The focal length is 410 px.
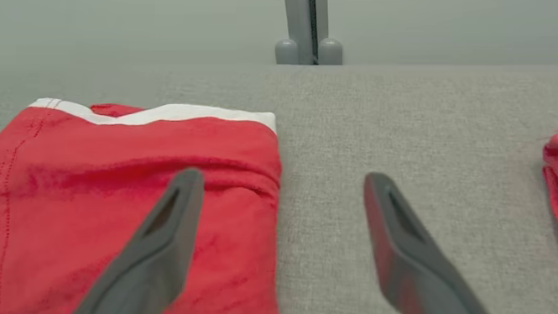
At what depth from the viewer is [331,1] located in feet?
1.991

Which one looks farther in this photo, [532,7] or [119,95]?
[532,7]

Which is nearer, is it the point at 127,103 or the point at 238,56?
the point at 127,103

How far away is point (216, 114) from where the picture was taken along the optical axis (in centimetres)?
26.2

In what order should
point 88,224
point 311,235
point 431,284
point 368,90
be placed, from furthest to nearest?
point 368,90 → point 311,235 → point 88,224 → point 431,284

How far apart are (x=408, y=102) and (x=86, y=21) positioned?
24.45 inches

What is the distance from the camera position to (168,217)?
0.297 feet

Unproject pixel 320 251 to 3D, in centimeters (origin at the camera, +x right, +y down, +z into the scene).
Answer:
(2.3, 5.1, 22.1)

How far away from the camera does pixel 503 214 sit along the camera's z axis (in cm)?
22.5

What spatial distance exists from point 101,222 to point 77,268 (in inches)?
1.02

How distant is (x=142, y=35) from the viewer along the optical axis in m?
0.714

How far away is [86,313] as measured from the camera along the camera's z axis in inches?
2.69

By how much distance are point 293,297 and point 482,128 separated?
0.182 m

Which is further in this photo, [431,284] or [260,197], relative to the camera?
[260,197]

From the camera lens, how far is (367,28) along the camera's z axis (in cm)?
62.4

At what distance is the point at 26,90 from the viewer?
16.10 inches

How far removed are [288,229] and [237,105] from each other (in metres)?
0.139

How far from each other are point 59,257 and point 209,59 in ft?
1.873

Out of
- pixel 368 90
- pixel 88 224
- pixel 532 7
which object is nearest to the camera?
pixel 88 224

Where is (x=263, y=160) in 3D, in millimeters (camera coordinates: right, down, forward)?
(-9, 2, 231)

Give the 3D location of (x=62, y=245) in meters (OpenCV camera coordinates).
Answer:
(-0.102, 0.042, 0.194)

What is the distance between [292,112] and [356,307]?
167 mm

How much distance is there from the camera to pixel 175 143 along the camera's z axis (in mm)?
230
